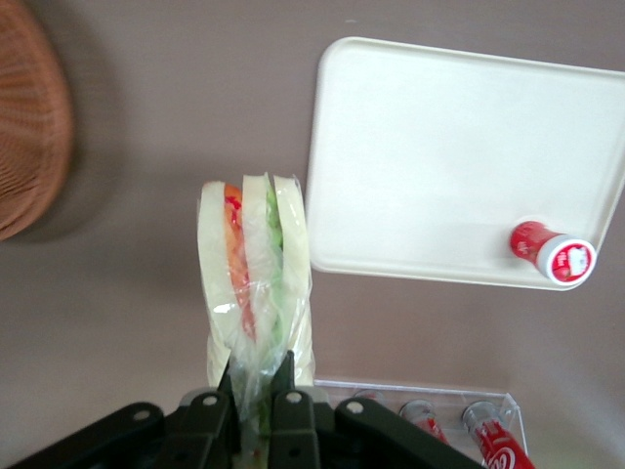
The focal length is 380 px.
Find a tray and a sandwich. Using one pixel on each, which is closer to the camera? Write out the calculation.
Tray: pixel (439, 147), depth ≈ 44.2 cm
Sandwich: pixel (256, 275), depth ≈ 15.4 cm
Comparison: 15.4 < 44.2
Answer: sandwich
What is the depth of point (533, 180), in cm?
45.8
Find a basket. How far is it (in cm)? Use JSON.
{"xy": [29, 128], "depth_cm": 41.0}
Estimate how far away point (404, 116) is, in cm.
43.1
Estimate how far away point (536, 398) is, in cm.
56.3
